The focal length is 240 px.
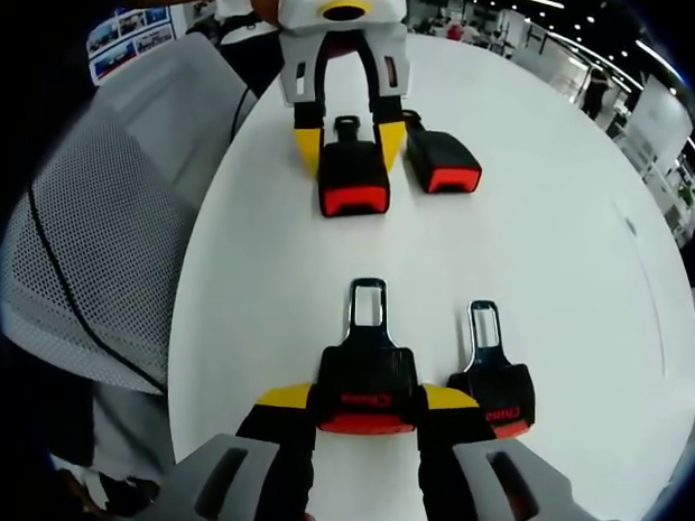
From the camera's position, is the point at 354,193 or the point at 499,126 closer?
the point at 354,193

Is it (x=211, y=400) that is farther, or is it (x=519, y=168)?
(x=519, y=168)

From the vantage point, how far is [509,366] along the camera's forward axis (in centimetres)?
10.5

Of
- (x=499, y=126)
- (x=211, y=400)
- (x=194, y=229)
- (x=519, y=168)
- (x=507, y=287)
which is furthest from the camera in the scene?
(x=499, y=126)

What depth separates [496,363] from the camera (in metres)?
0.11

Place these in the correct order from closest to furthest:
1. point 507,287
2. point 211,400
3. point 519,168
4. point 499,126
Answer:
point 211,400
point 507,287
point 519,168
point 499,126

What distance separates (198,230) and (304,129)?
0.13m

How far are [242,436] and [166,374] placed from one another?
0.14m

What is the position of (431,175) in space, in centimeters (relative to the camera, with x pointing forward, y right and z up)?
(17.4, 6.6, 6.9)

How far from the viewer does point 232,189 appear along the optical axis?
0.21 metres

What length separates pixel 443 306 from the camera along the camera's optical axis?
146mm

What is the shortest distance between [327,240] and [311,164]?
6.9cm

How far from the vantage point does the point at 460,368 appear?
126 millimetres

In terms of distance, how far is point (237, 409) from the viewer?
0.389ft

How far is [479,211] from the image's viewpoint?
0.18 meters

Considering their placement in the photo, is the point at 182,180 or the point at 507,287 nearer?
the point at 507,287

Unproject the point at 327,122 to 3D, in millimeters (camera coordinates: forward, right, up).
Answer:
(256, -25, 169)

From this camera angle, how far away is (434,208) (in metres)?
0.18

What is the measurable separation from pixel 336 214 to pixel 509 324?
15.1 centimetres

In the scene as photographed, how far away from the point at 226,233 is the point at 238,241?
0.02 m

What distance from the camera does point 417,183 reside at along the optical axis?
0.652 feet

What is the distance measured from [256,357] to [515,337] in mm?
177

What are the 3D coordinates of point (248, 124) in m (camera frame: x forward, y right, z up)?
(0.275, -0.141, 0.191)
